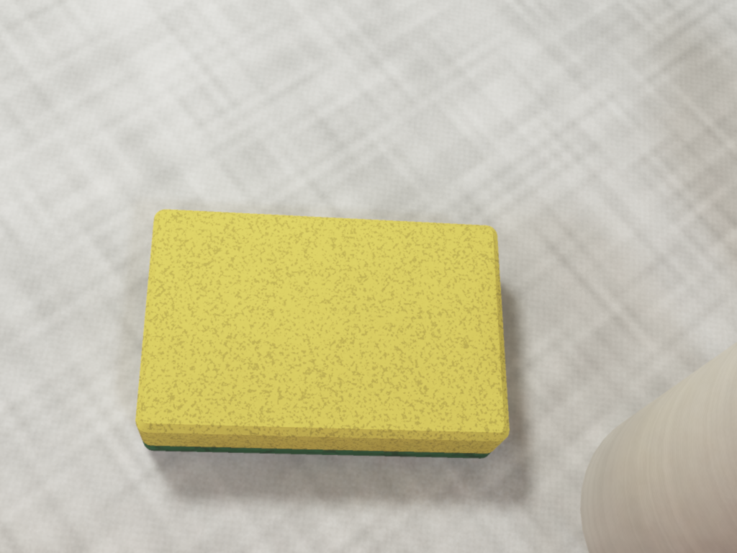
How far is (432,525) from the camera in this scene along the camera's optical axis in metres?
0.286

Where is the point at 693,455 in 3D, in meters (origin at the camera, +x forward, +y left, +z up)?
(0.219, -0.073, -0.040)

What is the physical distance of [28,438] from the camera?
0.281 metres

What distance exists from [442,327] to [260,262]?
0.056 meters

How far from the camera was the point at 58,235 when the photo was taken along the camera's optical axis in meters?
0.307

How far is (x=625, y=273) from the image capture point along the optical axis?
326mm

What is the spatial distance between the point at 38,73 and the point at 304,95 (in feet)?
0.293

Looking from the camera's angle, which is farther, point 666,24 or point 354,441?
point 666,24

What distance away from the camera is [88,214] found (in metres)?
0.311

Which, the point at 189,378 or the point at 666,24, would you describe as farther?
the point at 666,24

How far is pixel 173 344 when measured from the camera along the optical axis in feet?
0.890

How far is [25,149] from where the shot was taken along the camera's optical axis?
0.317 m

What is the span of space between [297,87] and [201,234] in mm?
79

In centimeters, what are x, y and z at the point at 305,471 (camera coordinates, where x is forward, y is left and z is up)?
(28.7, 1.9, -5.7)

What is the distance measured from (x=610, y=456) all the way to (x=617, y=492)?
0.60 inches

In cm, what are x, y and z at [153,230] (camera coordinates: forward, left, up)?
(28.6, 6.3, 1.4)

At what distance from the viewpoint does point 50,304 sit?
29.8 cm

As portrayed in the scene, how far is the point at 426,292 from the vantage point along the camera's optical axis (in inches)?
11.29

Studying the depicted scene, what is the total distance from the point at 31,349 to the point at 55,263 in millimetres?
28

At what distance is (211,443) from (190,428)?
1.4 cm
